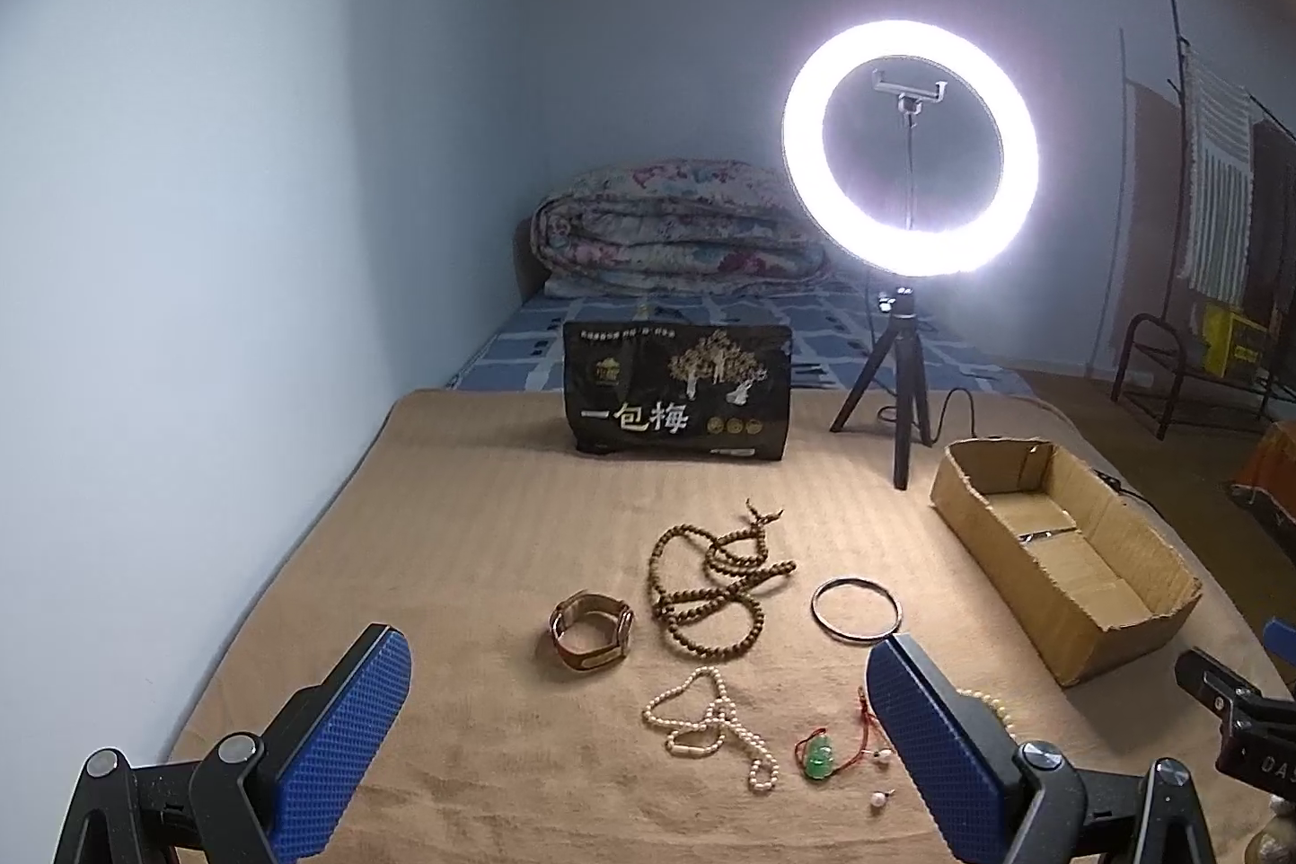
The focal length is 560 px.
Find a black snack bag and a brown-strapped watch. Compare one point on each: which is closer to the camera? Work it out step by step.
Black snack bag: pixel (642, 385), depth ≈ 56.2 cm
Brown-strapped watch: pixel (583, 604), depth ≈ 38.6 cm
Comparison: 38.6 < 56.2
Closer: brown-strapped watch
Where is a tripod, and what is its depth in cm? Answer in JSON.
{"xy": [912, 361], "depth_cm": 50.9}
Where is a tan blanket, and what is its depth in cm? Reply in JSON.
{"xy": [518, 827], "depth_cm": 25.4}
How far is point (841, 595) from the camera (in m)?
0.396
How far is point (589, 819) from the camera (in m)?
0.259
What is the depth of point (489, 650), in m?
0.363
